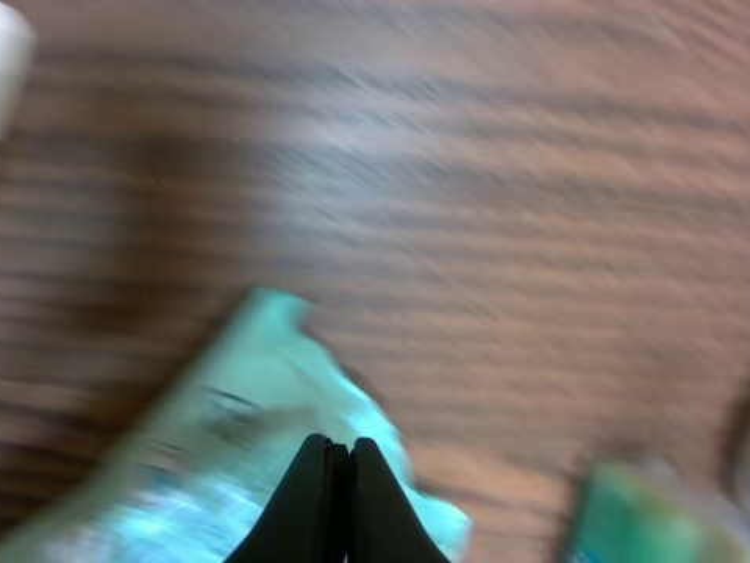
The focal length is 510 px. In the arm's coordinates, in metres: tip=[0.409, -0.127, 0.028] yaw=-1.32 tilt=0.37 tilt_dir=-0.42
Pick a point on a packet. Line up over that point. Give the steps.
Packet: at (213, 438)
Where the gripper would land: (309, 403)
Error right in the image ≈ -0.024 m
Error up in the image ≈ -0.007 m
Image right, in the arm's axes = (cos(yaw), sin(yaw)) = (cos(-1.32), sin(-1.32)) = (0.248, -0.969)
Image up, in the arm's axes = (-sin(yaw), cos(yaw)) = (0.969, 0.248)
Move = error right * image right + error up * image up = -0.024 * (0.248, -0.969) + (-0.007) * (0.969, 0.248) = (-0.013, 0.022) m
Target = tip + move = (0.409, -0.127) + (-0.013, 0.022) = (0.396, -0.105) m
Distance to move = sqrt((-0.013)^2 + 0.022^2) = 0.026 m
Lined up before moving (within 0.02 m)? 0.026 >= 0.02, so no
